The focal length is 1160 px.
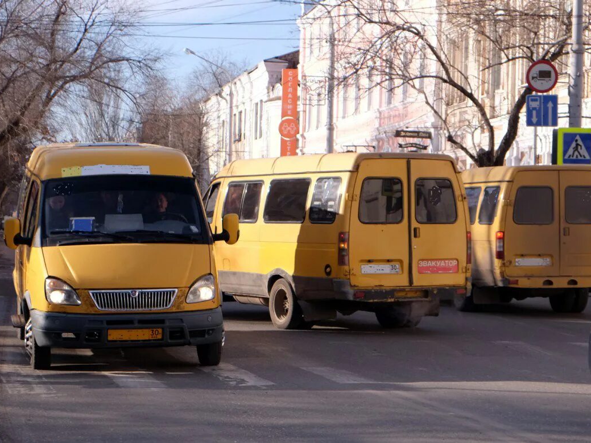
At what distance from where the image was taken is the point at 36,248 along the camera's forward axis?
11.4m

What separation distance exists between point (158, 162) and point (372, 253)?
375 cm

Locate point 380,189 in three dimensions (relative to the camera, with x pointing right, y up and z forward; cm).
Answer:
(110, 42, 1503)

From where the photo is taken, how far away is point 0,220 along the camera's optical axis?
74126 mm

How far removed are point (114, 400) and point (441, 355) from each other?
470 cm

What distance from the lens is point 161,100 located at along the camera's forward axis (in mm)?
41143

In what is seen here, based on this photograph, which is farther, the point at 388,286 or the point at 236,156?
the point at 236,156

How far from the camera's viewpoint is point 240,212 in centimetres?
1725

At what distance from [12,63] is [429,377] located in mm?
19799

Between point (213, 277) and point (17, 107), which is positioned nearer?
point (213, 277)

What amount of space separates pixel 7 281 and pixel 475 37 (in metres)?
13.2

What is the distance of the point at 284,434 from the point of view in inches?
315

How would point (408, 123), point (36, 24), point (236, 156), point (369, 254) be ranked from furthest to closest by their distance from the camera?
point (236, 156) > point (408, 123) > point (36, 24) > point (369, 254)

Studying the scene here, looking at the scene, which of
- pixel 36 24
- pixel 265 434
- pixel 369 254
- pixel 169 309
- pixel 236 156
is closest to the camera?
pixel 265 434

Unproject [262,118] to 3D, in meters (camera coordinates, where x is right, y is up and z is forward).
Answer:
(-1.81, 5.70, 64.02)

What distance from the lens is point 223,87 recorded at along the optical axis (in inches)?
2846

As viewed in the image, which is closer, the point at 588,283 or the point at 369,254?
the point at 369,254

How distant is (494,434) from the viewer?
7.95m

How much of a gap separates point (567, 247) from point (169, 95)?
38058 millimetres

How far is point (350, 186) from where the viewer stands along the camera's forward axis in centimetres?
1477

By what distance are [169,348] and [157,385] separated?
10.3 feet

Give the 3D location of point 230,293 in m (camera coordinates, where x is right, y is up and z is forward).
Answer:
(-0.97, -1.07, 17.39)

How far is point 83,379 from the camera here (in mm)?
10729
